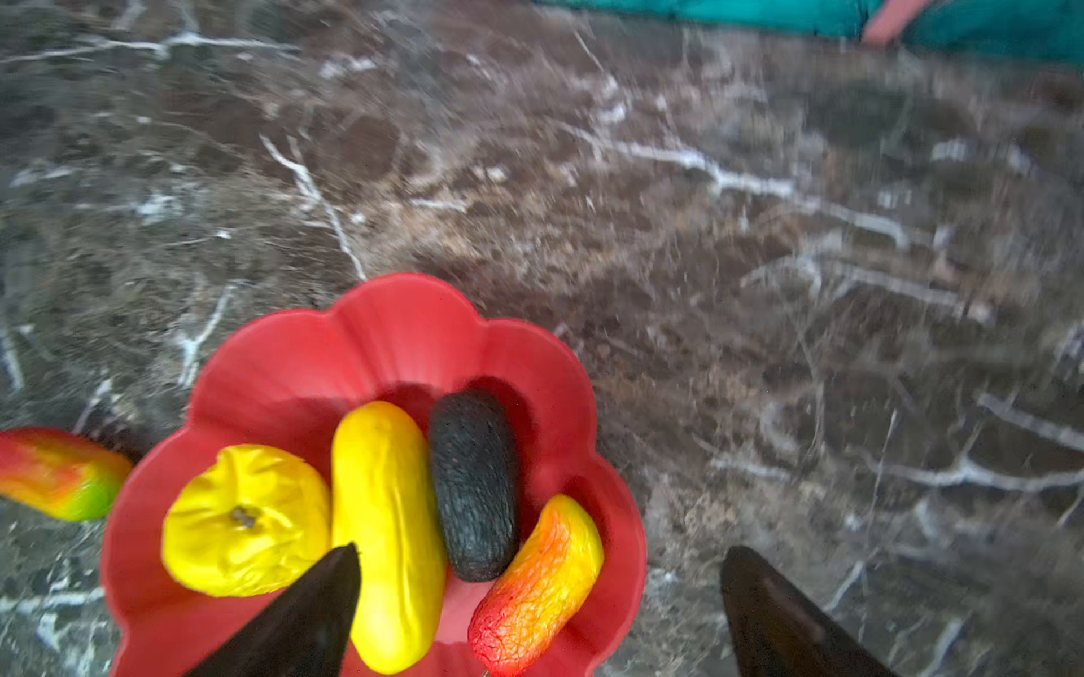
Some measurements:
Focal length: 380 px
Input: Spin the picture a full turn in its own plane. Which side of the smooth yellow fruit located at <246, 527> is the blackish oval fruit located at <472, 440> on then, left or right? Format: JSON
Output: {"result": "right"}
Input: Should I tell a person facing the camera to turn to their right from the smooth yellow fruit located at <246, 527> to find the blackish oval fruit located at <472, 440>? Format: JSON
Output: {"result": "no"}
